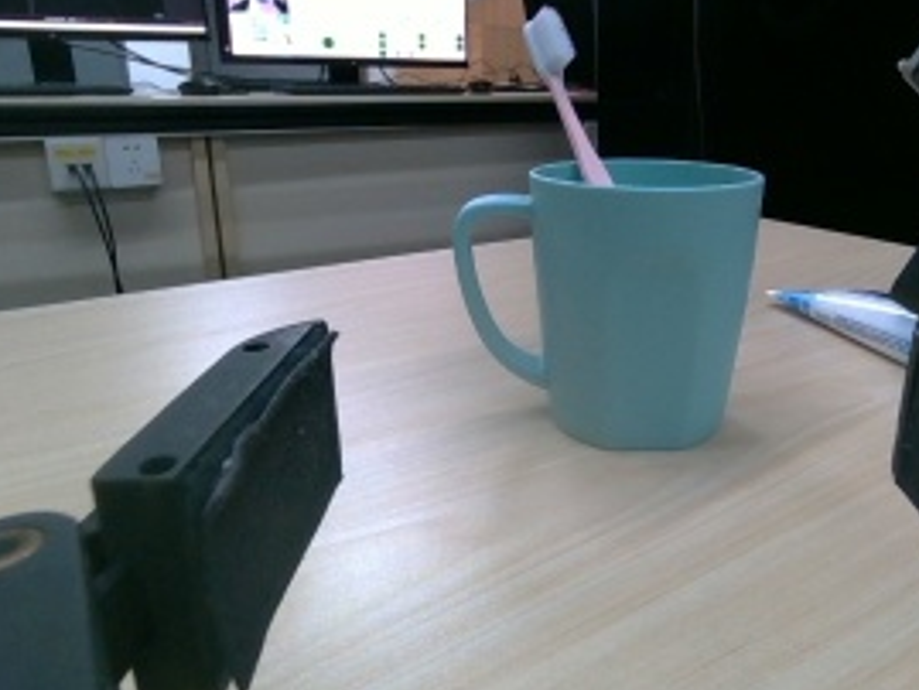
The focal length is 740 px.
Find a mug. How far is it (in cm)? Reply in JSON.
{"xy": [623, 315], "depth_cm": 25.9}
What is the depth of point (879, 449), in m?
0.286
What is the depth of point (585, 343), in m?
0.269
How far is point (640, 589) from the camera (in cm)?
20.8
